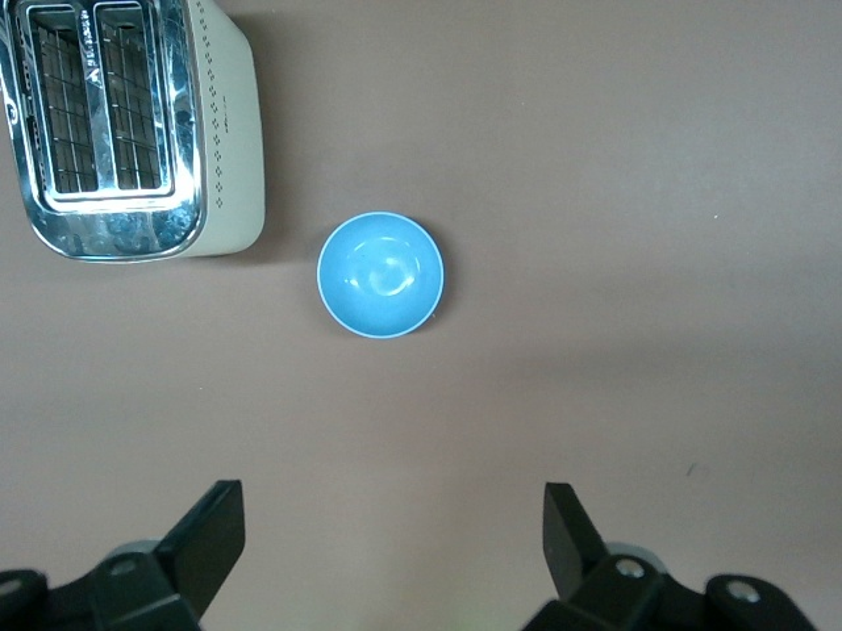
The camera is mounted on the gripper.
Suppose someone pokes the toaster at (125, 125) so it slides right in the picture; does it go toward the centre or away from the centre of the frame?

Toward the centre.

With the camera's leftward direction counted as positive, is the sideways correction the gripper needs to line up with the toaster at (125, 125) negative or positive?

Positive.

